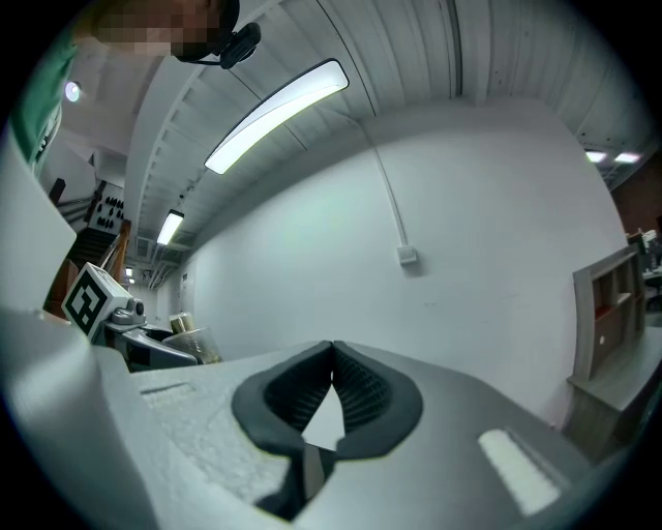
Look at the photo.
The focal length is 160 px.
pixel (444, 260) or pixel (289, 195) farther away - Pixel (289, 195)
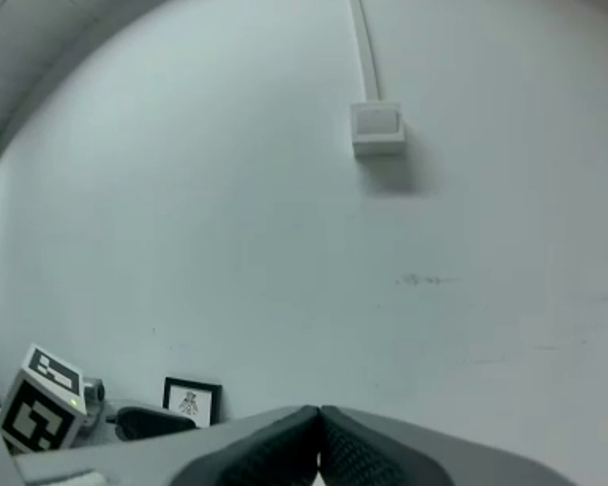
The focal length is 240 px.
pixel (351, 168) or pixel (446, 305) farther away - Pixel (351, 168)
